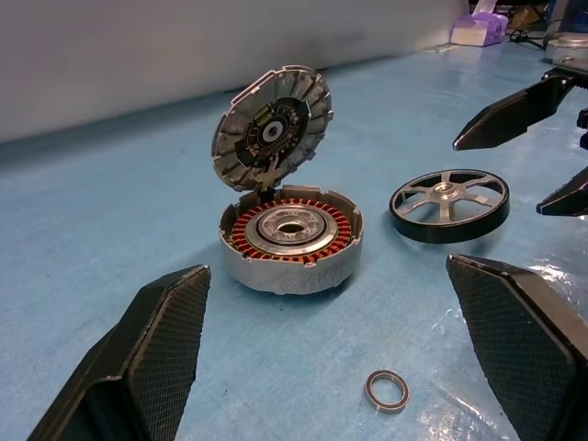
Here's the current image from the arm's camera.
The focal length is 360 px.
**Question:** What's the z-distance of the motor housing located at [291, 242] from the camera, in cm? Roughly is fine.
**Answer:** 22 cm

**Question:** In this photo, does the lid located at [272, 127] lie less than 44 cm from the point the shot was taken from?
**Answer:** yep

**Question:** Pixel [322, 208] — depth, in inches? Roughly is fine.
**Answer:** 10 in

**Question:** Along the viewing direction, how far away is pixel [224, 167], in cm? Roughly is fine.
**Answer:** 23 cm

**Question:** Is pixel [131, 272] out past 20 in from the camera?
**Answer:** nope

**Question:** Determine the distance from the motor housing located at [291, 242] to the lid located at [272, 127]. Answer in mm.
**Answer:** 76 mm

